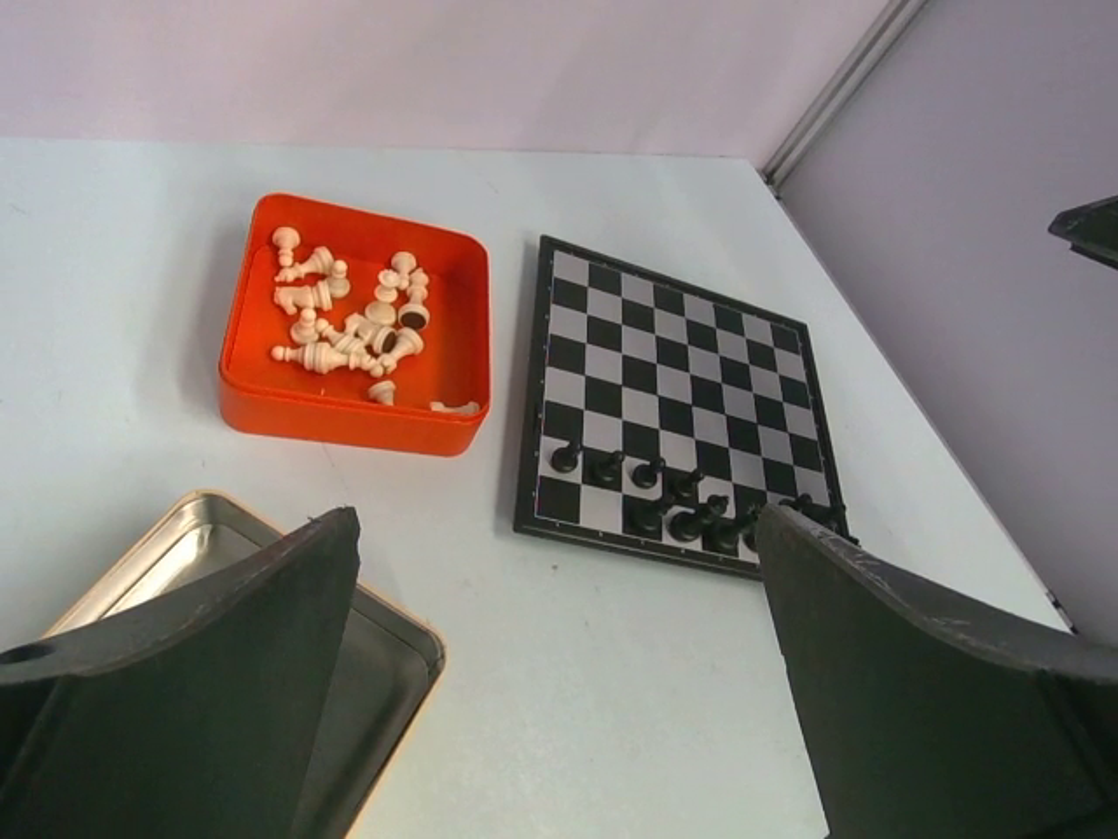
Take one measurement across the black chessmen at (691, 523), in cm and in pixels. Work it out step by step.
Actual size: about 5.1 cm
Edge pixels: (672, 534), (727, 505)
Apparent size = sqrt((727 - 672)^2 + (534 - 505)^2) = 62 px
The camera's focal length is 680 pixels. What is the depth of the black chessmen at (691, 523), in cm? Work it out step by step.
Distance = focal length * actual size / apparent size = 680 * 5.1 / 62 = 55.9 cm
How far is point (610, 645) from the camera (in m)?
0.499
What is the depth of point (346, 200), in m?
0.622
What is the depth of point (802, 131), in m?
0.918
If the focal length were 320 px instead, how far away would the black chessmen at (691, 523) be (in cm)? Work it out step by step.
Distance = focal length * actual size / apparent size = 320 * 5.1 / 62 = 26.3 cm
